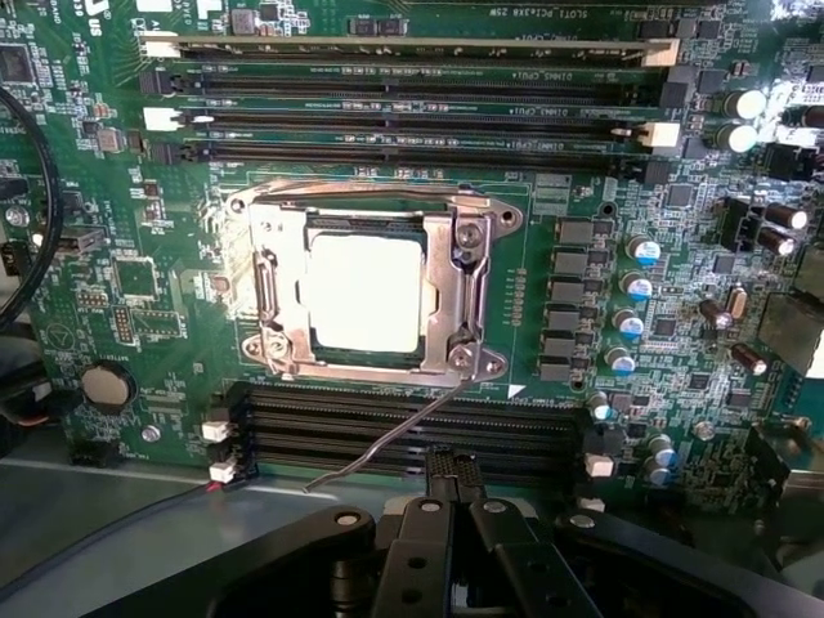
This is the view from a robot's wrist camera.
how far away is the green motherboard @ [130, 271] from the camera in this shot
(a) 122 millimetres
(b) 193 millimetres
b

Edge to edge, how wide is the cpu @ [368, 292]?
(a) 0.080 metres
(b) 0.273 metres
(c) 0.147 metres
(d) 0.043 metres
d

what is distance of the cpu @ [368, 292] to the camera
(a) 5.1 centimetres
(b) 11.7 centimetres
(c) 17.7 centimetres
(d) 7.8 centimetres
c

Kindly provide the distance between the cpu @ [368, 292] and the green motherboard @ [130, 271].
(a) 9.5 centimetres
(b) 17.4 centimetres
a

